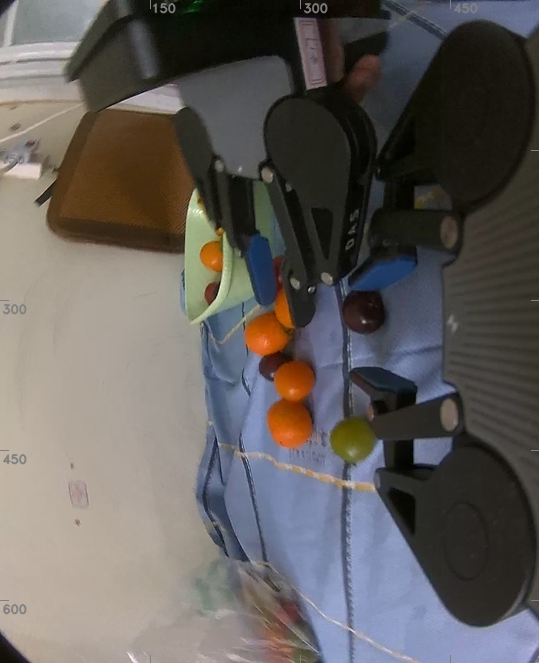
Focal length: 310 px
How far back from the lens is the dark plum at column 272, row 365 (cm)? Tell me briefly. Approximately 24 centimetres.
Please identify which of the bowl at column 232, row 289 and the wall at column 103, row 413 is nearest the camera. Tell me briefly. The bowl, it seems.
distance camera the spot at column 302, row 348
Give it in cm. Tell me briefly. Maybe 24 centimetres.
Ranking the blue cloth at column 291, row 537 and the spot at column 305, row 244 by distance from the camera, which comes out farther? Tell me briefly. The blue cloth at column 291, row 537 sits farther back.
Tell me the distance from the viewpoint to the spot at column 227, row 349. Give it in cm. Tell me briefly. About 39 centimetres from the camera.
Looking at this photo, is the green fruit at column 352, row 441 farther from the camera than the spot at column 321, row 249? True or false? True.
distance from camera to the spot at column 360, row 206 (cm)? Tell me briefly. The camera is 11 centimetres from the spot at column 360, row 206.
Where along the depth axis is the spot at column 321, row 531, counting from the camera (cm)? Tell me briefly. It's about 21 centimetres away.
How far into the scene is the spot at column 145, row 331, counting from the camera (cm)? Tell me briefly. Around 41 centimetres.
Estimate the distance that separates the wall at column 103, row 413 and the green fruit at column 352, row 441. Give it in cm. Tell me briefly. Just about 33 centimetres.
